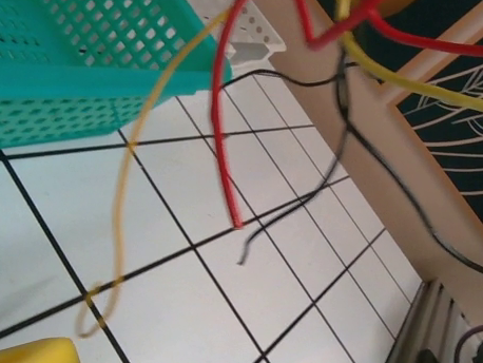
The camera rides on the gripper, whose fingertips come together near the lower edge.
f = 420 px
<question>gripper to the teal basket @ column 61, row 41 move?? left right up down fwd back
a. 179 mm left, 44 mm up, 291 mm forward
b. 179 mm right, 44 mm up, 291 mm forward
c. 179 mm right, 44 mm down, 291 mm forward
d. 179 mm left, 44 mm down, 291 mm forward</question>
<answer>a. 179 mm left, 44 mm up, 291 mm forward</answer>
